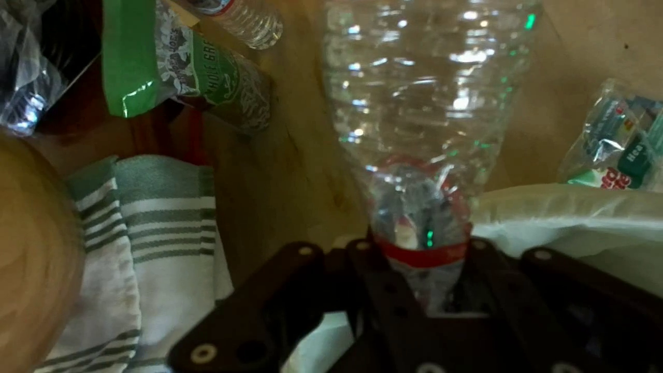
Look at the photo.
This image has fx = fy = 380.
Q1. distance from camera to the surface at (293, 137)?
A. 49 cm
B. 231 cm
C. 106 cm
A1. A.

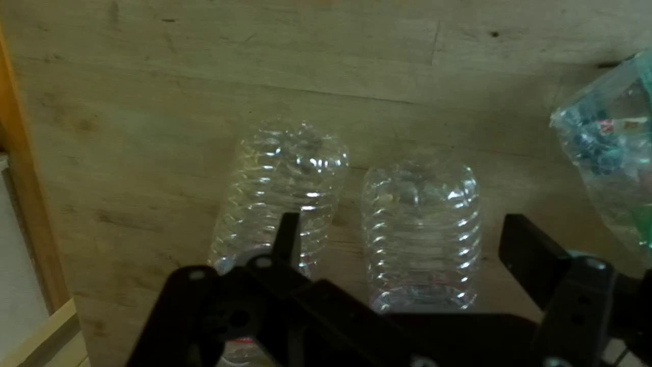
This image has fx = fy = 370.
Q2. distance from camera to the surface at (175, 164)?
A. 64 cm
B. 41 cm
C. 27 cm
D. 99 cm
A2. C.

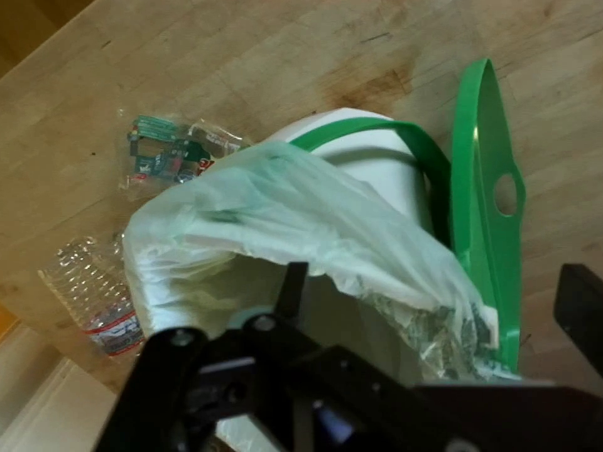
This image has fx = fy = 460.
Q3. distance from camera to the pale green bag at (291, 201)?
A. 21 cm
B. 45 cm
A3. A.

